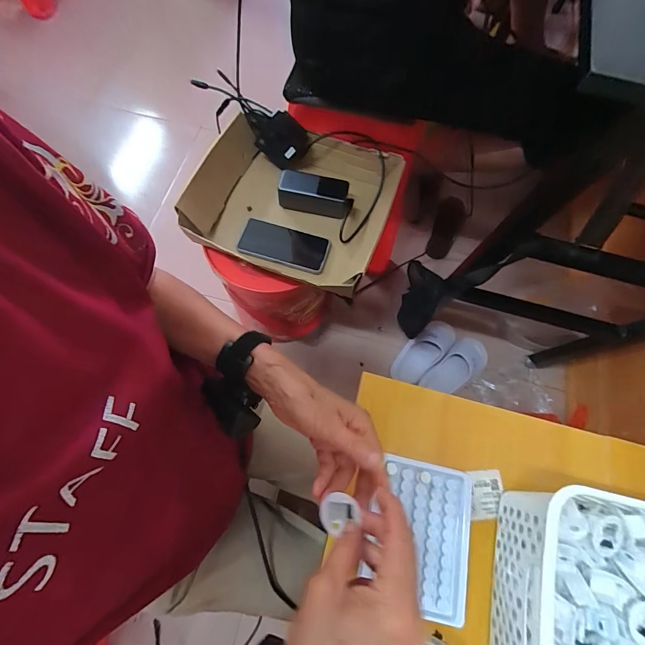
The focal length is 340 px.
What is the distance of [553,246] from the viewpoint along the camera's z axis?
1.584ft

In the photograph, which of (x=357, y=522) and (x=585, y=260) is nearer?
(x=357, y=522)

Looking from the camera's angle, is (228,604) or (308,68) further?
(308,68)

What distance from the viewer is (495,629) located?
332 millimetres

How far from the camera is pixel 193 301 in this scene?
1.132ft

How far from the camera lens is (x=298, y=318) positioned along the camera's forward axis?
773 mm

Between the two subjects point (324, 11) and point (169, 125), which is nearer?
point (324, 11)

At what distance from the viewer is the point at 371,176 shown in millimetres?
699

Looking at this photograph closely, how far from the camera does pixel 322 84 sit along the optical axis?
1.838 feet

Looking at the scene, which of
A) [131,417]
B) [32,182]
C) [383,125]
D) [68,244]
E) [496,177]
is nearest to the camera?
[32,182]

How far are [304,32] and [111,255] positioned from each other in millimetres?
463

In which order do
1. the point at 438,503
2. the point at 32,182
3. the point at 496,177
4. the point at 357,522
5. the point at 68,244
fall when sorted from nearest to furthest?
1. the point at 32,182
2. the point at 68,244
3. the point at 357,522
4. the point at 438,503
5. the point at 496,177

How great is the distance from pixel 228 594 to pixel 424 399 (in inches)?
13.10

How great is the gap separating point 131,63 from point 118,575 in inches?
76.45

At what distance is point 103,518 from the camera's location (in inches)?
8.96

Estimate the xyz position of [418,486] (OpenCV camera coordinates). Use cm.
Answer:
(10.0, 17.0, 35.8)

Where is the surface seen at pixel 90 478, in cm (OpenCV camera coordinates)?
(-14.8, 10.0, 21.8)

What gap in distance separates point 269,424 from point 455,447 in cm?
23.7

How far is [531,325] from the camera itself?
2.982ft

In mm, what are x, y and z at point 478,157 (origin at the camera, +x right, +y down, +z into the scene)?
(296, -314, 654)

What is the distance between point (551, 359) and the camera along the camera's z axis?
2.892 feet

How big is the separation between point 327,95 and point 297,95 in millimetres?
54

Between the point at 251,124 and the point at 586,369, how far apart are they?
982mm
